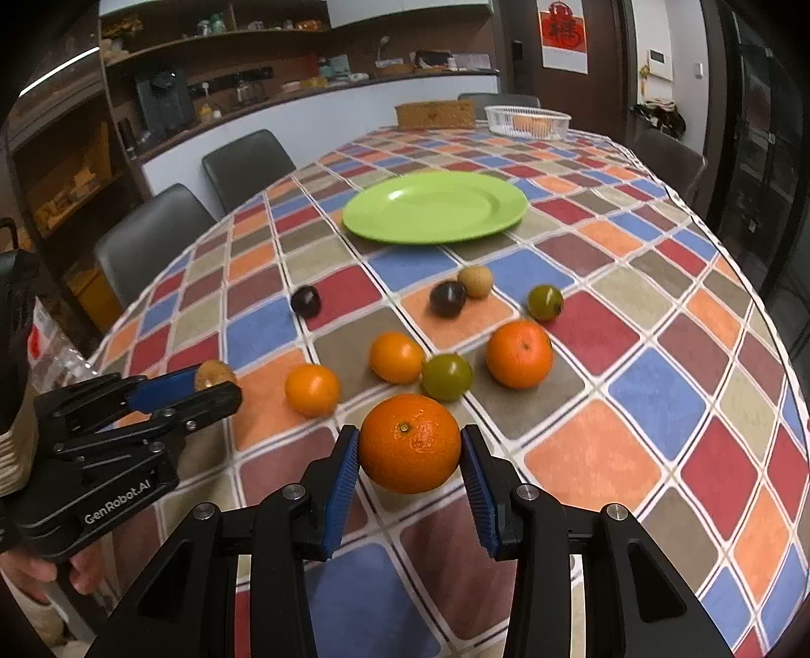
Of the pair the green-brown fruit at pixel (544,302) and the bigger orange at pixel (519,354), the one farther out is the green-brown fruit.
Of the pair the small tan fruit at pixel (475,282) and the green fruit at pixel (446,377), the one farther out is the small tan fruit.
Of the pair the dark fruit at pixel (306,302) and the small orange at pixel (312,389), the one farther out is the dark fruit.
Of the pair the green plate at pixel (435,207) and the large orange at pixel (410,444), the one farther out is the green plate.
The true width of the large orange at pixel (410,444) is 3.6 cm.
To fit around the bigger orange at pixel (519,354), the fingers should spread 4.0 cm.
